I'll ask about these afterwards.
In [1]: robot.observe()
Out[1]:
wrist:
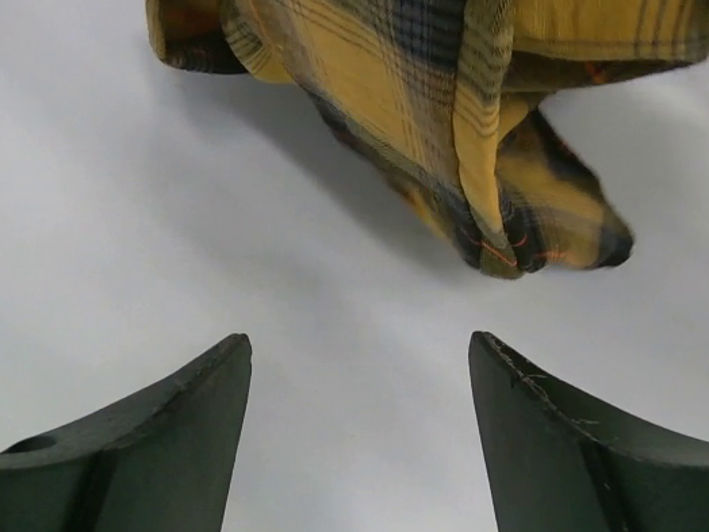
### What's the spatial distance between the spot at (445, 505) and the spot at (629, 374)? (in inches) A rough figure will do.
5 inches

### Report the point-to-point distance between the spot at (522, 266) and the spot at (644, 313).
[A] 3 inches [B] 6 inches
[A] 3 inches

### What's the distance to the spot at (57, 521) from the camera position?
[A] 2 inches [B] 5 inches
[A] 2 inches

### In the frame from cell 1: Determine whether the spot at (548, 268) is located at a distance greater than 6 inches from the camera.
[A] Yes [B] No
[A] Yes

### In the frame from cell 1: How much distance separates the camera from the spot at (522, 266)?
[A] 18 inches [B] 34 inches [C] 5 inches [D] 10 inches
[D] 10 inches

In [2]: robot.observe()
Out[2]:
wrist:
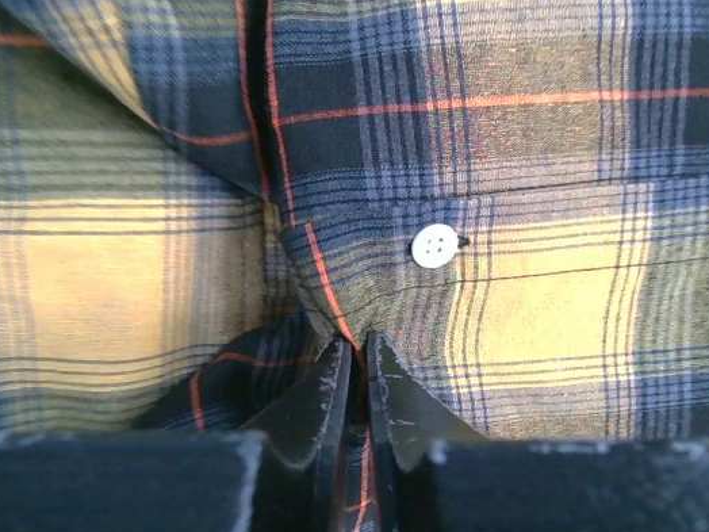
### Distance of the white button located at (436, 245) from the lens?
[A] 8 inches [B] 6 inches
[B] 6 inches

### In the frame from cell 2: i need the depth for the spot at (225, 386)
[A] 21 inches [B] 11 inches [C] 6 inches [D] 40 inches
[C] 6 inches

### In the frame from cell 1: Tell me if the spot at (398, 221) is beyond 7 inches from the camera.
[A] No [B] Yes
[B] Yes

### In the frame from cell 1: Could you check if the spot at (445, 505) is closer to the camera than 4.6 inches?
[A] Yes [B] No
[B] No

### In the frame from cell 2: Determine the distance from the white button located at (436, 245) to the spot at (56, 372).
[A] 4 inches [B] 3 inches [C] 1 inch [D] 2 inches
[A] 4 inches

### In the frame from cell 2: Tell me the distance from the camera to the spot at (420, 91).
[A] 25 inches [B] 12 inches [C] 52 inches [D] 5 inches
[D] 5 inches

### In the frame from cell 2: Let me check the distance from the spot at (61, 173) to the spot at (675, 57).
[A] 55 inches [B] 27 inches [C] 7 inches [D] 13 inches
[C] 7 inches

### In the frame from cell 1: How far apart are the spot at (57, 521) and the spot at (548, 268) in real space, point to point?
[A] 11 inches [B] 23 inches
[A] 11 inches

